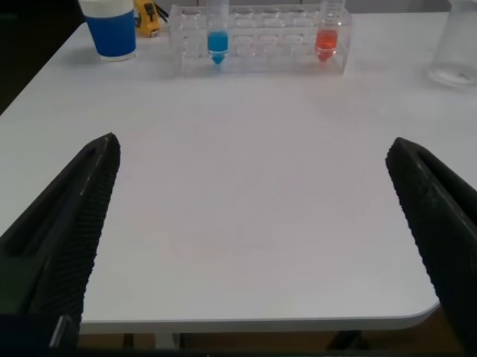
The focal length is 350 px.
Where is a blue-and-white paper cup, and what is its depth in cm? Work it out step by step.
Position in the image: (107, 2)
Edges: (88, 23), (133, 22)
Size in the image = sqrt((133 - 88)**2 + (23 - 22)**2) = 45 px
Real size ~ 6.1 cm
Depth = focal length * real size / size in the image = 350 * 6.1 / 45 = 47.4 cm
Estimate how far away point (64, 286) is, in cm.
7.9
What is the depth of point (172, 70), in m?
0.501
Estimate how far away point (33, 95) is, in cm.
45.7
